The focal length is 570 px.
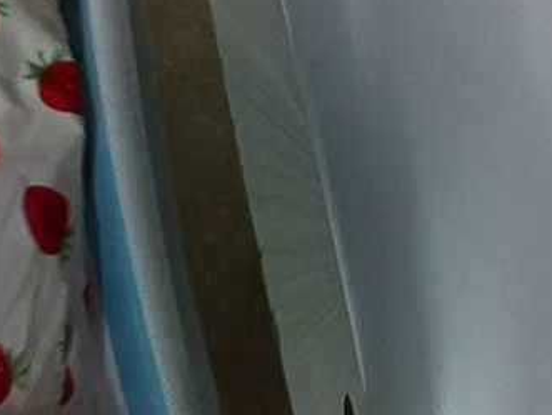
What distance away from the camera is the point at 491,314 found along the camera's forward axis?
0.221m

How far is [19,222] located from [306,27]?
16.3 centimetres

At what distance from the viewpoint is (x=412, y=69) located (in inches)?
9.24

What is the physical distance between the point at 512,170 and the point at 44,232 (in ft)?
0.591

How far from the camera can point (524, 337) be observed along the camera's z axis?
0.713ft

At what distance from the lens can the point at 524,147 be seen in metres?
0.222

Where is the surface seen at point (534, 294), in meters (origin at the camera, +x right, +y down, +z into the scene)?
(0.106, 0.035, 0.218)

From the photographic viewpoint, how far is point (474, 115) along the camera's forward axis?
0.747 ft

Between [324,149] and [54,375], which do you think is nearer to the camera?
[54,375]

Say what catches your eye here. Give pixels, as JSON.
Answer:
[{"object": "smooth pale-wood headboard", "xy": [210, 265]}]

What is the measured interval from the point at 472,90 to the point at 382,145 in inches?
1.79

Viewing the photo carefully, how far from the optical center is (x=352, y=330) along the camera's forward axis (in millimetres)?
231

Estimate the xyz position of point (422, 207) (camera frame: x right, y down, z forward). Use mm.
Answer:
(60, 0, 230)

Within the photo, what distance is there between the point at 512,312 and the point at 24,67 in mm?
199

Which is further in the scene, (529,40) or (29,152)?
(529,40)

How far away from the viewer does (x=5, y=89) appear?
128 millimetres

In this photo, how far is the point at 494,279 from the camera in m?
0.222

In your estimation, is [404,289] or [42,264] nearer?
[42,264]
